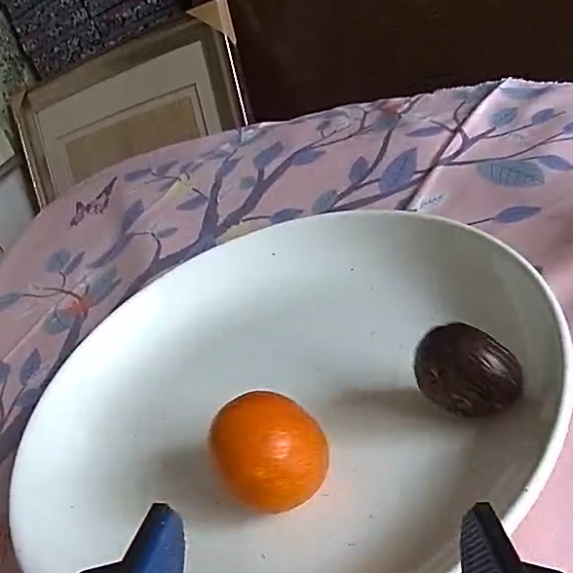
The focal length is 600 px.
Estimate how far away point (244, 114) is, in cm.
111.1
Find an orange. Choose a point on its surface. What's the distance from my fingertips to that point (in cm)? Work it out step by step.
Where the fingertips would meet: pixel (329, 530), depth ≈ 12.9 cm
Orange: pixel (269, 445), depth ≈ 20.7 cm
Forward = object depth − fingertip depth = 20.7 − 12.9 = 7.8 cm
Right of the fingertips ≈ -2.0 cm
Down from the fingertips ≈ -0.8 cm
Distance = √(forward² + right² + down²) = √(7.8² + (-2.0)² + (-0.8)²) = 8.1 cm
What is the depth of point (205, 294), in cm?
34.5
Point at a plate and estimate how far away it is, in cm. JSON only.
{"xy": [318, 309], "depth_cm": 32.3}
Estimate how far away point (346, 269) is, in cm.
32.8
